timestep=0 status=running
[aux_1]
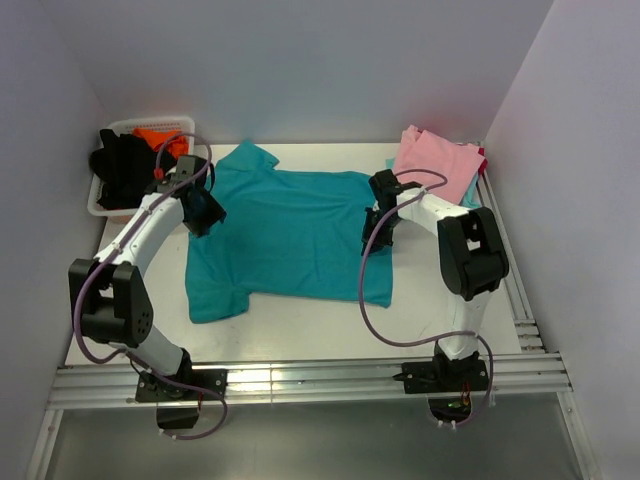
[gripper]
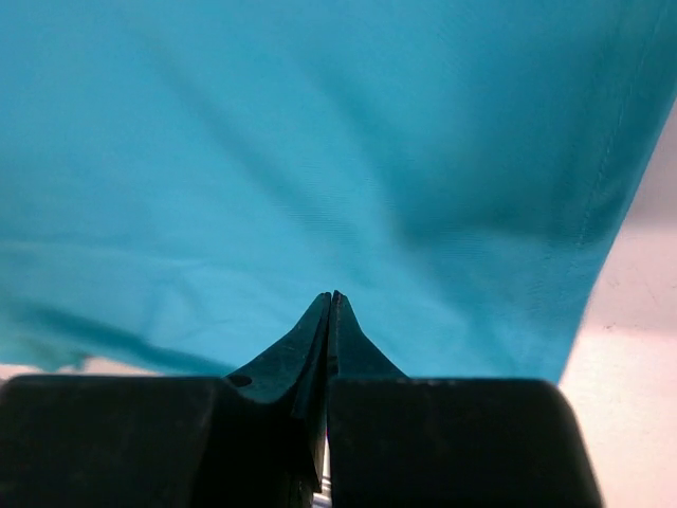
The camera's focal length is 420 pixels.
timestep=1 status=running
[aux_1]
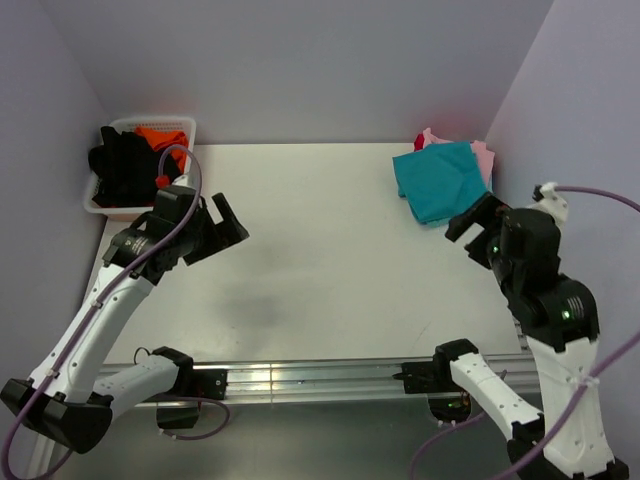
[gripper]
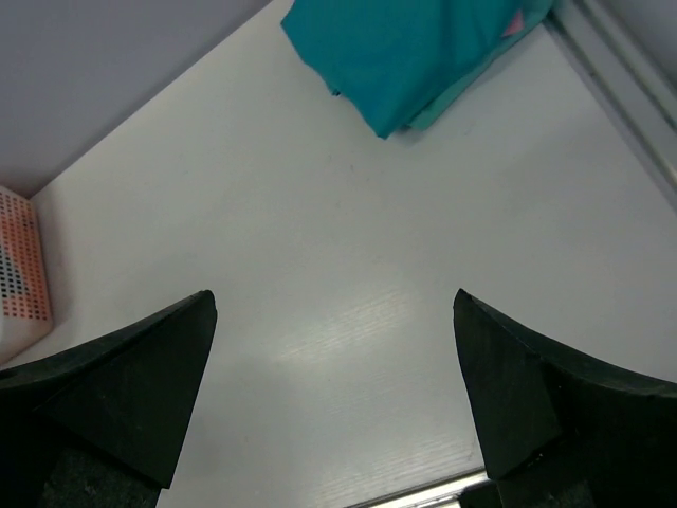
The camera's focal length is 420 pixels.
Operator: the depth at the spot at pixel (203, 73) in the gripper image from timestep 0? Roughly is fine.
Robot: The distance between the lens and the spot at pixel (203, 73) in the gripper image from timestep 0 is 156 millimeters.
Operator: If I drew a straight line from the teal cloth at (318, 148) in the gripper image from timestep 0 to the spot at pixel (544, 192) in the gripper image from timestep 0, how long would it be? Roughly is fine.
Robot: As the crow flies, the teal cloth at (318, 148) in the gripper image from timestep 0 to the spot at pixel (544, 192) in the gripper image from timestep 0 is 83 millimeters.
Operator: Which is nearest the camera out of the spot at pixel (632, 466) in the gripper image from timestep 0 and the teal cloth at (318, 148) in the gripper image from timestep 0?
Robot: Of the spot at pixel (632, 466) in the gripper image from timestep 0 and the teal cloth at (318, 148) in the gripper image from timestep 0, the camera is closer to the teal cloth at (318, 148) in the gripper image from timestep 0.
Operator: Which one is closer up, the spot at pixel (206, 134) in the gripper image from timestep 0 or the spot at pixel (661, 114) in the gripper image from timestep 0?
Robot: Between the spot at pixel (206, 134) in the gripper image from timestep 0 and the spot at pixel (661, 114) in the gripper image from timestep 0, the one that comes first in depth is the spot at pixel (661, 114) in the gripper image from timestep 0.
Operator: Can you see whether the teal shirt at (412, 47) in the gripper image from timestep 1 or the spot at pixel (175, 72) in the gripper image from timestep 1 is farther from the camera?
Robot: Out of the teal shirt at (412, 47) in the gripper image from timestep 1 and the spot at pixel (175, 72) in the gripper image from timestep 1, the one further from the camera is the spot at pixel (175, 72) in the gripper image from timestep 1.
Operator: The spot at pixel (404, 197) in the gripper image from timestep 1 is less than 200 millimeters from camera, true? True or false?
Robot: false
